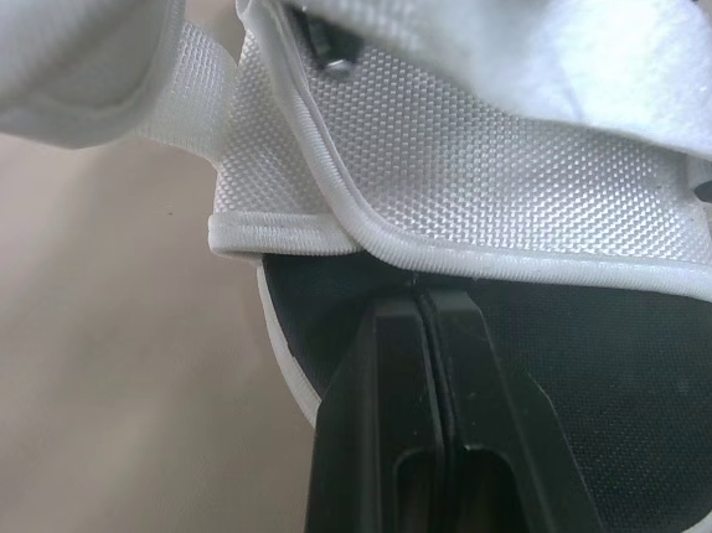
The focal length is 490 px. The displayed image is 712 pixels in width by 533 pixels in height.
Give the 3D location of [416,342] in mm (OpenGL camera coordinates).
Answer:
(9, -11, -70)

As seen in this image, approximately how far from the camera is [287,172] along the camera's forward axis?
100 mm

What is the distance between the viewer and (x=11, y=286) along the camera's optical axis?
11.9cm

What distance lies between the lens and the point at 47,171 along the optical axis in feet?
0.46

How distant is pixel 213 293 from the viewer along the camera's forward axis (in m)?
0.12

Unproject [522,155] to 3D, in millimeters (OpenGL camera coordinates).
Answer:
(33, 22, -95)

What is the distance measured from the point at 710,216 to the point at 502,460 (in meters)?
0.11

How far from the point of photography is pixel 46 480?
0.09m

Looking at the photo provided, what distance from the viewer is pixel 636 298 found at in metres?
0.09

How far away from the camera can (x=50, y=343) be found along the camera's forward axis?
4.34 inches

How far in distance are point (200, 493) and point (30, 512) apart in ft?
0.10

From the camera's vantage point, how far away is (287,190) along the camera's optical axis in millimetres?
99

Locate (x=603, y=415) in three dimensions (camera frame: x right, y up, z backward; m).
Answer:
(0.044, -0.027, -0.084)

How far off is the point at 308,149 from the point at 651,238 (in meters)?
0.07

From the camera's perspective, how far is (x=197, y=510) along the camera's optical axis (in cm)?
9.1

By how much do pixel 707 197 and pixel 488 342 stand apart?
0.07 metres

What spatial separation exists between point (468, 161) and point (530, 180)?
0.01 metres
